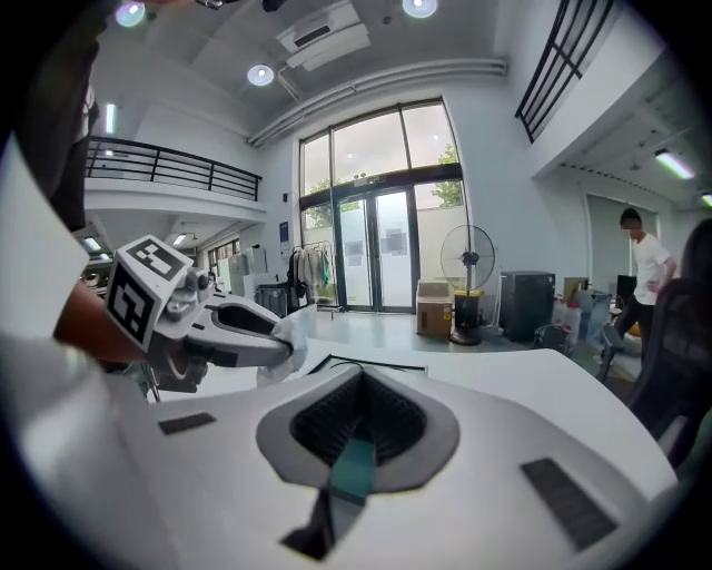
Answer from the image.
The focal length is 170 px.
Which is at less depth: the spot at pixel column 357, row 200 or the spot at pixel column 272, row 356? The spot at pixel column 272, row 356.
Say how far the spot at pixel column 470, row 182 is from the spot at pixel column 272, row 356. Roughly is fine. Roughly 3.3 m.
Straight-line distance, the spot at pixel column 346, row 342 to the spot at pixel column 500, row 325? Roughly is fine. My estimate is 2.2 m.
